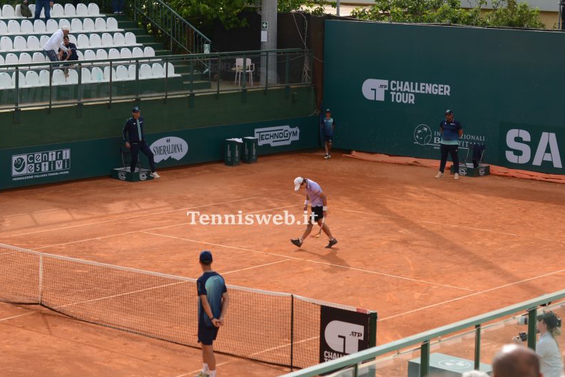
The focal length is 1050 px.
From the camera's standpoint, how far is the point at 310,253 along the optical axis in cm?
2040

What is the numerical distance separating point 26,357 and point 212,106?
1774 cm

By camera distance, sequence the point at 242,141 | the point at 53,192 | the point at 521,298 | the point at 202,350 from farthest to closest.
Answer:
the point at 242,141
the point at 53,192
the point at 521,298
the point at 202,350

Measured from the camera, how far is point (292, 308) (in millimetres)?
13471

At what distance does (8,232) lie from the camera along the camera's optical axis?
2193 cm

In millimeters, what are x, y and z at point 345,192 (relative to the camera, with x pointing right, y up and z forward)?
(1610, -107, 27002)

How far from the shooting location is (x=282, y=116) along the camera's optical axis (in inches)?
1304

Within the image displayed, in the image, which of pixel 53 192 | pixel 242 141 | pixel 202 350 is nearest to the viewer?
pixel 202 350

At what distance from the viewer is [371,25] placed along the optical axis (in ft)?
107

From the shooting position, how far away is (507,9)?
43431 millimetres

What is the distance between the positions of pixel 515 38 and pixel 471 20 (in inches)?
441

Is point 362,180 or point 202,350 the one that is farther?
point 362,180

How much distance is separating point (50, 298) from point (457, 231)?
31.7 feet

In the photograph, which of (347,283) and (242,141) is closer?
(347,283)

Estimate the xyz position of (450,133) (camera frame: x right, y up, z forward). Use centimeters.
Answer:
(453, 148, 2845)

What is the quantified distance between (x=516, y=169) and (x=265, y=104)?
7844 millimetres

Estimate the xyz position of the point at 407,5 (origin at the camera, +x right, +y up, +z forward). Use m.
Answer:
(5.15, 7.50, 43.22)

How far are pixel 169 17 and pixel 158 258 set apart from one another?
1608 cm

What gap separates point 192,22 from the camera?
35.9 metres

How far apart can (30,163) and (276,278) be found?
10807 millimetres

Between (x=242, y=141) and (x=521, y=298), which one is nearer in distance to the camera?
(x=521, y=298)

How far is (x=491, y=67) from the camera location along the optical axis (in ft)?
100

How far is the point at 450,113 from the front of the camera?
1100 inches
